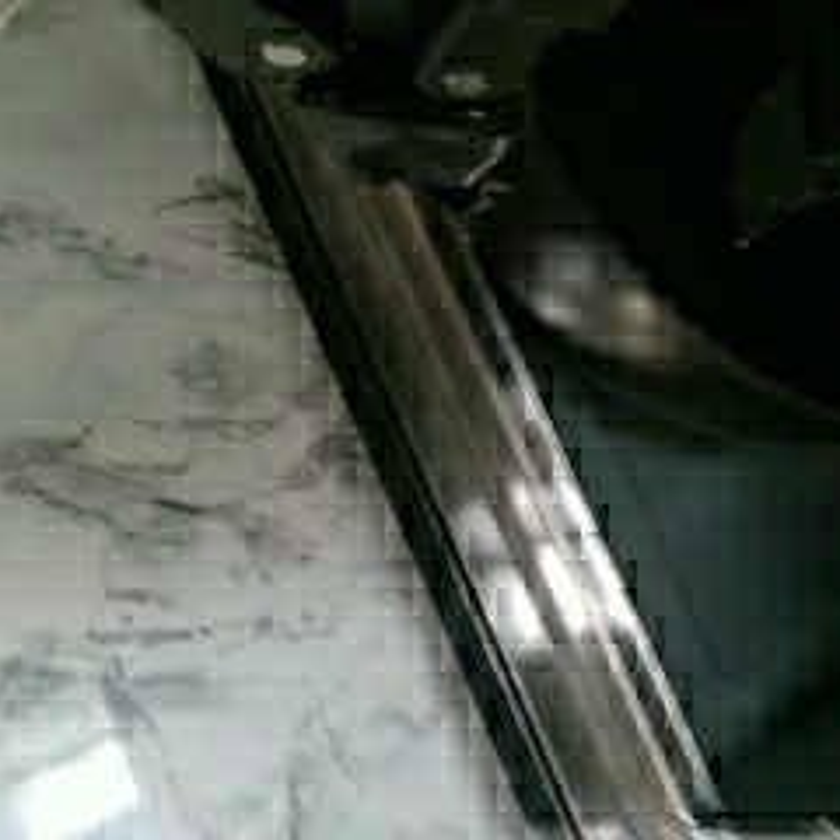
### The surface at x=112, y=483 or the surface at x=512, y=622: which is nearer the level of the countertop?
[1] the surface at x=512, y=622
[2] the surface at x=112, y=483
[2]

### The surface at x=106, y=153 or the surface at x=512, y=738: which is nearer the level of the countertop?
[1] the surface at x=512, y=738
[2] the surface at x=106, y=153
[2]

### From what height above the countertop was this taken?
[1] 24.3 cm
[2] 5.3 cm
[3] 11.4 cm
[1]

